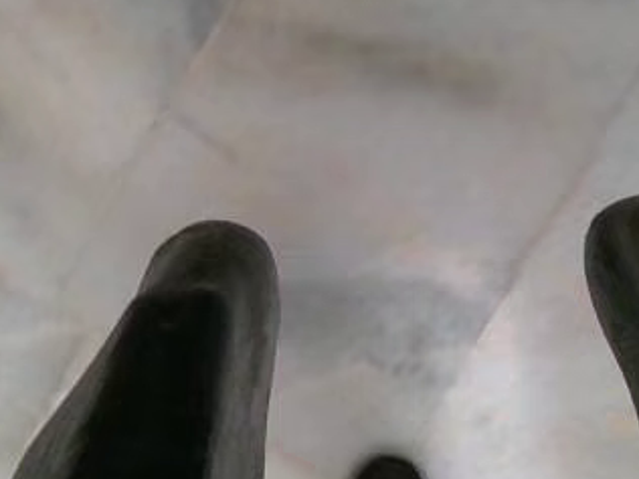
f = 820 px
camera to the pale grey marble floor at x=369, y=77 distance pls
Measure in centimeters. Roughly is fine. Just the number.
67
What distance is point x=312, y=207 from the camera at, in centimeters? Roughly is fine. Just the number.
65
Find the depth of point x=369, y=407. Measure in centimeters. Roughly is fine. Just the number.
63
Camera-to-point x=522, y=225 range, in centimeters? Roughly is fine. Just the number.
64
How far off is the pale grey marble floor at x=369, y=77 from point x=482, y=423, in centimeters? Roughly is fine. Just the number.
29
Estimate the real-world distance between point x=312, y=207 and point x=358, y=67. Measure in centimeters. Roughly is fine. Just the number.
12
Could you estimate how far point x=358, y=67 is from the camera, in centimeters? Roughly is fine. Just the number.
67
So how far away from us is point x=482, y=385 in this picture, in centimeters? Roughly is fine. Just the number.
62
